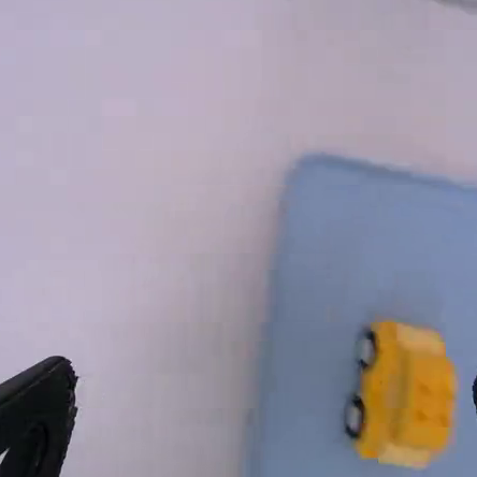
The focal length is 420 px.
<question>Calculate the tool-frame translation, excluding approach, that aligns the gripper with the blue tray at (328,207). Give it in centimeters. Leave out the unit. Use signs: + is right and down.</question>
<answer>(4.2, 6.7)</answer>
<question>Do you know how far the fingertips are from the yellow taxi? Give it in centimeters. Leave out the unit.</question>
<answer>20.8</answer>
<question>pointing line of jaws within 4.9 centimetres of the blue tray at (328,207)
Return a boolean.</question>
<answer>false</answer>
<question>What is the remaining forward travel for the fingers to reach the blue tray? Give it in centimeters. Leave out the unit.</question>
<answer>24.9</answer>
